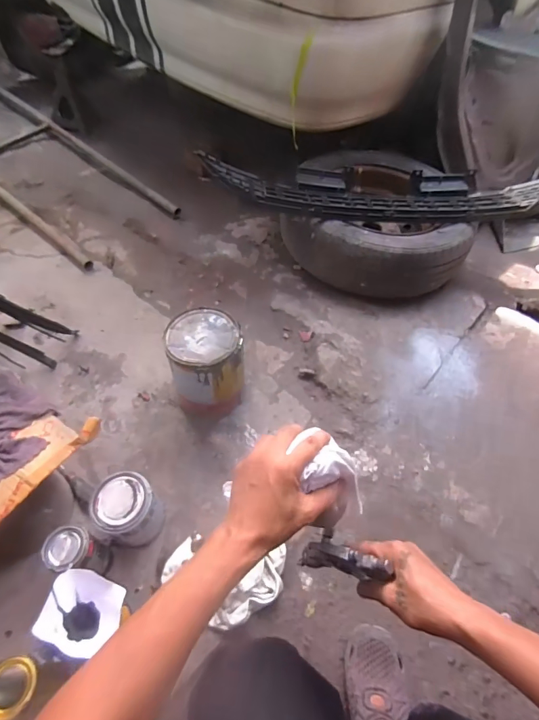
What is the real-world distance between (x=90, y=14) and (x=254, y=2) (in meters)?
0.86

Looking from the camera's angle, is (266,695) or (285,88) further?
(285,88)

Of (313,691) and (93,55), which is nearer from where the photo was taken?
(313,691)

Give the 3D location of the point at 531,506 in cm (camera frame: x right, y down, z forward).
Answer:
(54.8, 30.6, 83.0)

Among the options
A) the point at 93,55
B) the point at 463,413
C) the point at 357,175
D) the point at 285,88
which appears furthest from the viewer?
the point at 93,55

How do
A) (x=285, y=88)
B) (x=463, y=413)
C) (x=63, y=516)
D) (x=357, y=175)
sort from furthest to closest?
(x=357, y=175) > (x=285, y=88) > (x=463, y=413) > (x=63, y=516)

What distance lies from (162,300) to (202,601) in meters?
0.89

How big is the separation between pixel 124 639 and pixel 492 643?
1.081 feet

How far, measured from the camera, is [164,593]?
1.239 ft

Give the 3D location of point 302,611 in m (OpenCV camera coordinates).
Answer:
(0.060, 0.455, 0.719)

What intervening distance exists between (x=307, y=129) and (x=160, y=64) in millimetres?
556

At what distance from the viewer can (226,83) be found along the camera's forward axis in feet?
4.02

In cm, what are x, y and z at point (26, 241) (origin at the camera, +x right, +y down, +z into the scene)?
(-78.3, -38.0, 127.7)

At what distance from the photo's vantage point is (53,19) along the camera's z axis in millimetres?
1900

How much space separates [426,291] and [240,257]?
571mm

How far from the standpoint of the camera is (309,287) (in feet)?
3.91

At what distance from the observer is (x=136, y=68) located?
1899mm

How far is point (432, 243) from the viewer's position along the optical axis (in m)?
1.08

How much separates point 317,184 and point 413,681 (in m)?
1.16

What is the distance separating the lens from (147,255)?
4.049 ft

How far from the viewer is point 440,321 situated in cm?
114.8

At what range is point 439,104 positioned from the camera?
123.0 centimetres
